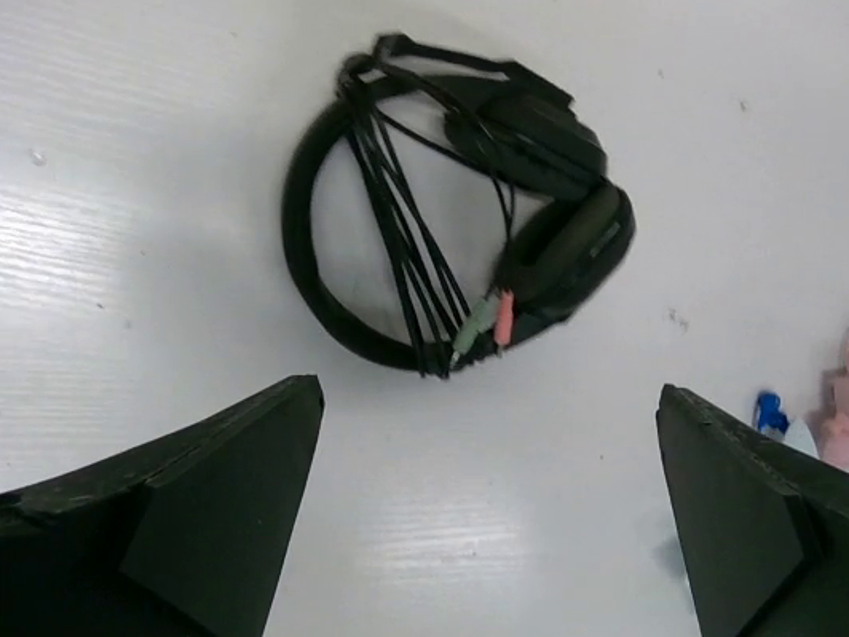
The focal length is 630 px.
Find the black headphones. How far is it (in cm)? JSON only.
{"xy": [513, 128], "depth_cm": 31.0}
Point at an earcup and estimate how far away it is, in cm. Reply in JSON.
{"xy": [568, 248], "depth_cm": 33.0}
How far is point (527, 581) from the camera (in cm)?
43.4
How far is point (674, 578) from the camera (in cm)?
50.3
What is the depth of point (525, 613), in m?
0.437
